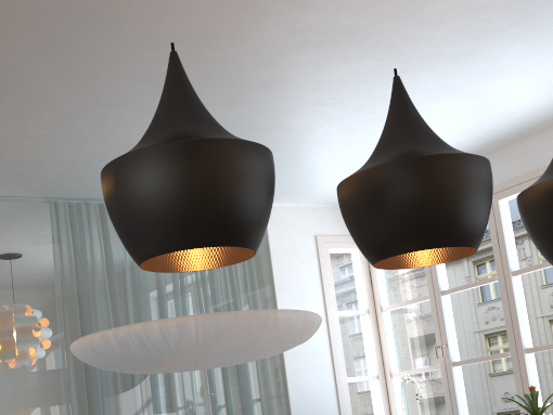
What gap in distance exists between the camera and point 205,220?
2.08 m

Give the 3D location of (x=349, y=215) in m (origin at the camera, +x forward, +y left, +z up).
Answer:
(2.59, -0.19, -0.02)

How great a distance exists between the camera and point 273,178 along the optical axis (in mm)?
2237

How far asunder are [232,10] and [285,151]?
84.9 inches

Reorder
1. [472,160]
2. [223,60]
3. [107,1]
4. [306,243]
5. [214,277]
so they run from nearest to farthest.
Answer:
[472,160] < [107,1] < [223,60] < [214,277] < [306,243]

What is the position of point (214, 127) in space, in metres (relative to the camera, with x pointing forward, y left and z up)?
(2.21, 0.14, 0.18)

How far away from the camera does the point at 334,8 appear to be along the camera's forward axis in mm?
4303

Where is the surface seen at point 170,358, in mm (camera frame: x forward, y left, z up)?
(5054, 563, -804)

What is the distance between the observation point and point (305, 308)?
746 centimetres

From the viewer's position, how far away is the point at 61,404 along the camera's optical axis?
6159 mm

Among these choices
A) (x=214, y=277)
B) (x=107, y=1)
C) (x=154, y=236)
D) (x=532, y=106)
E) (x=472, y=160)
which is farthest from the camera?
(x=214, y=277)

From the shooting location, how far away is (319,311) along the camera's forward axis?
7523mm

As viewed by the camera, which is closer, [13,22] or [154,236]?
[154,236]

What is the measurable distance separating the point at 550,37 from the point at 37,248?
3.44 m

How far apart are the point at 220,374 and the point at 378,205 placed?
4603mm

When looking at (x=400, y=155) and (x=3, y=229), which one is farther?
(x=3, y=229)

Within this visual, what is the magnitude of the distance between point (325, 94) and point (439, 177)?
9.63 feet

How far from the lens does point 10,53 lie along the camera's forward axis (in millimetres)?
4235

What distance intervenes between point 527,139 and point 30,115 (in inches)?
133

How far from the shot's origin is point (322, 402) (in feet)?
24.0

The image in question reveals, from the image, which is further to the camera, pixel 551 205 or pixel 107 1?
pixel 107 1

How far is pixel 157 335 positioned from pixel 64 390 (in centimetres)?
165

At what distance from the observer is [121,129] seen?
540cm
